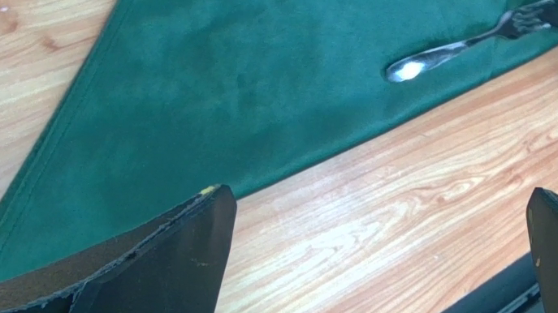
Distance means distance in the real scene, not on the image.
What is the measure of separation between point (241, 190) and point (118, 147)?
0.240 feet

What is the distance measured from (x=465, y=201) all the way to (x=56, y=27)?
0.285 metres

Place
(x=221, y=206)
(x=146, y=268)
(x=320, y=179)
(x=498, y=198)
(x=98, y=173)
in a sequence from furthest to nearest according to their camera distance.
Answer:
(x=498, y=198)
(x=320, y=179)
(x=98, y=173)
(x=221, y=206)
(x=146, y=268)

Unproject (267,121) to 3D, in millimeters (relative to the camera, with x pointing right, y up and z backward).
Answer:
(-6, 22, -337)

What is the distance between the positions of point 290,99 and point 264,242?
0.092 m

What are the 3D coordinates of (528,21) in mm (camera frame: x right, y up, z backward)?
(196, 107, -384)

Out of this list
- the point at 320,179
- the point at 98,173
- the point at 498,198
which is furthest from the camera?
the point at 498,198

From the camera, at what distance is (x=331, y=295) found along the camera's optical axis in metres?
0.349

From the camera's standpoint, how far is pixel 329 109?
0.348 meters

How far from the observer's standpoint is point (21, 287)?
0.087 m

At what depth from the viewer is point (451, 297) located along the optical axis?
1.228ft

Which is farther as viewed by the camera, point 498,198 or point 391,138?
point 498,198

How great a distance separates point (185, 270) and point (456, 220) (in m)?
0.299

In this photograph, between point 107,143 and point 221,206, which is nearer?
point 221,206

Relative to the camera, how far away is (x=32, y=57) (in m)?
0.305

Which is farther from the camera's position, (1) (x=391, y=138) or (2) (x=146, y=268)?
(1) (x=391, y=138)

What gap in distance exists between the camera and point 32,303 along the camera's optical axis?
0.252 feet

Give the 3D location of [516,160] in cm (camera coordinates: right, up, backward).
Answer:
(18.7, -0.4, -39.3)

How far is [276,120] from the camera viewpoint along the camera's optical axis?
33.9 centimetres

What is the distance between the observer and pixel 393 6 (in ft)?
1.189

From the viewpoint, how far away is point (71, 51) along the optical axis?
31.0 centimetres

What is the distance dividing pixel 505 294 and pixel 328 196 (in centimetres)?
17.2

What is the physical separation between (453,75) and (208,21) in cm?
17.8
